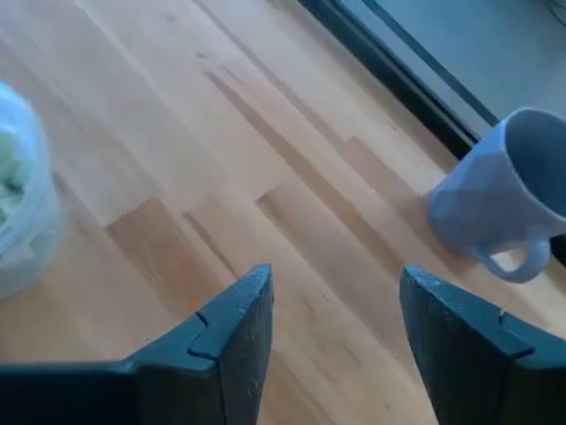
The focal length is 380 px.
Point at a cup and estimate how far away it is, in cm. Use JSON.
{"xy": [524, 194], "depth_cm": 22.8}
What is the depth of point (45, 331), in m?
0.212
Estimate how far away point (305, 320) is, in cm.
25.6
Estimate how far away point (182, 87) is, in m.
0.304
